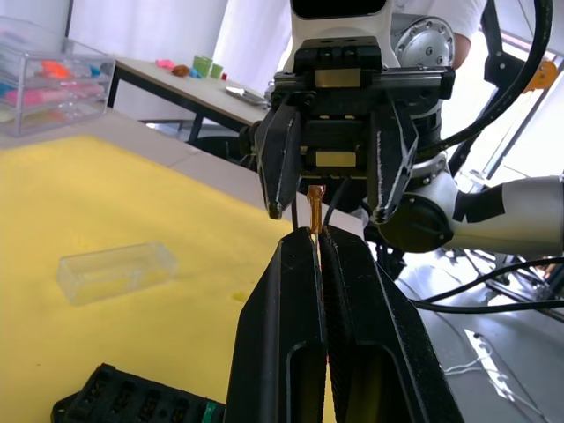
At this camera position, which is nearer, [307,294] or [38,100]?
[307,294]

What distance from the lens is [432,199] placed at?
0.299m

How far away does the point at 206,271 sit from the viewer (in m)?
0.358

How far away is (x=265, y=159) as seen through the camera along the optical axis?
0.423 feet

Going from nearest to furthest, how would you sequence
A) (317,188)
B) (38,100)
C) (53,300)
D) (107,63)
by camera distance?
(317,188) → (53,300) → (38,100) → (107,63)

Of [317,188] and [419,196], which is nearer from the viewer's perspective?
[317,188]

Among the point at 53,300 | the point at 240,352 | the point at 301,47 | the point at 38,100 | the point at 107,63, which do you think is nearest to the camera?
the point at 240,352

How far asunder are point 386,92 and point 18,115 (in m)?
0.536

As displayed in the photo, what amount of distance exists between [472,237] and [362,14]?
0.765 feet

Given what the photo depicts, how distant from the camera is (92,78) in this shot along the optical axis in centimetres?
62.5

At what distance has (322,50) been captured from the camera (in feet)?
0.475

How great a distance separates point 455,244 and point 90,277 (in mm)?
315

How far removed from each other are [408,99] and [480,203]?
0.663 feet

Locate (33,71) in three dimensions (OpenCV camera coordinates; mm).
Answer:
(-343, -192, 477)

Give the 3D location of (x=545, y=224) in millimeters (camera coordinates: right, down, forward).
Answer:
(215, 11, 279)

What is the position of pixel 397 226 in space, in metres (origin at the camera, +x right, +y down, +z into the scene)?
(0.108, 0.015, 0.321)

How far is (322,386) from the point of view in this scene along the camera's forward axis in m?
0.060

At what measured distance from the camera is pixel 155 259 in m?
0.325

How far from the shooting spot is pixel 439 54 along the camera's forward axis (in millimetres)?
225

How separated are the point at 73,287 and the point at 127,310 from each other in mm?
43

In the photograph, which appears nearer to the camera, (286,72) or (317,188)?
(317,188)

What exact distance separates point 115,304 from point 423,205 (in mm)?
269

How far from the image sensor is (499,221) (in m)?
0.294
